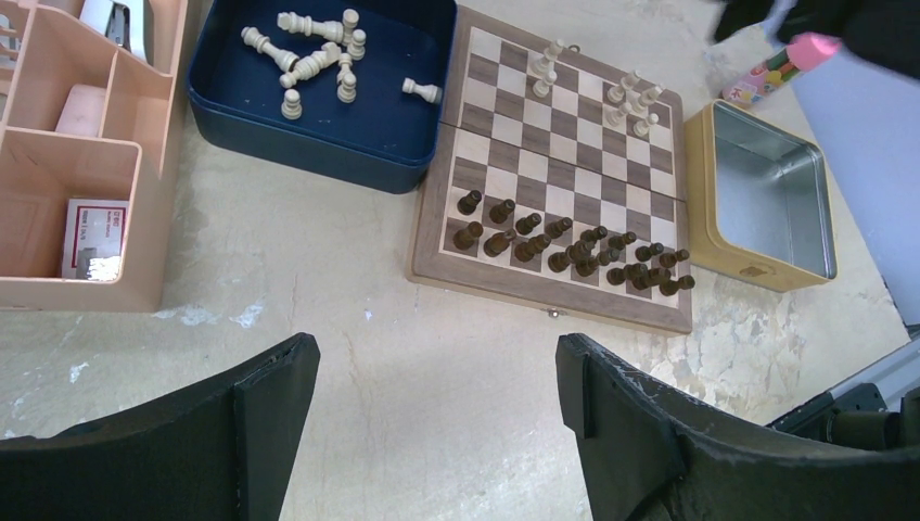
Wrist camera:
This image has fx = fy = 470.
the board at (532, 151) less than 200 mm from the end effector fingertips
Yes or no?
No
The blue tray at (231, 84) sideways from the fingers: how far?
Just about 187 mm to the left.
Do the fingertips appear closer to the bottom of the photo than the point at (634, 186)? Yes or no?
Yes.
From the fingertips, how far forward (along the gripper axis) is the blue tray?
Close to 288 mm.
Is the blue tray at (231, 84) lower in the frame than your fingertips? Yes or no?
No.
